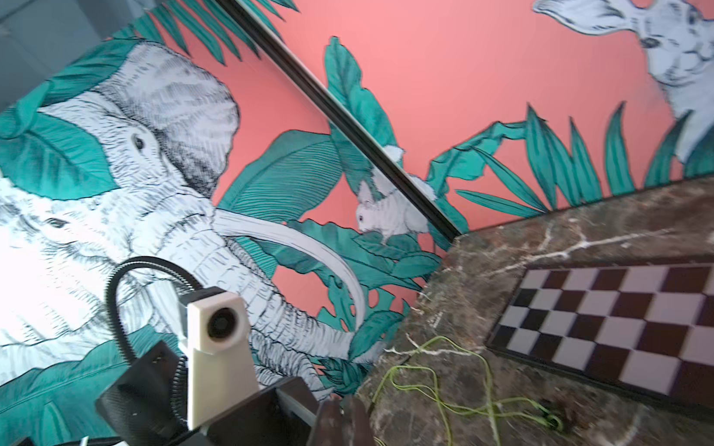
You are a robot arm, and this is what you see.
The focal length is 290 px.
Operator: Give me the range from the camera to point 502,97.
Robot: That's 52.6 centimeters.
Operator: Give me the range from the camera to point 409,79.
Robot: That's 61.5 centimeters.
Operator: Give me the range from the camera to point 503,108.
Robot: That's 53.7 centimeters.
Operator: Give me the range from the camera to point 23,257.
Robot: That's 52.1 centimeters.
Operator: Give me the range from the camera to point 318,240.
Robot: That's 73.9 centimeters.
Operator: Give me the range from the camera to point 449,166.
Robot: That's 70.2 centimeters.
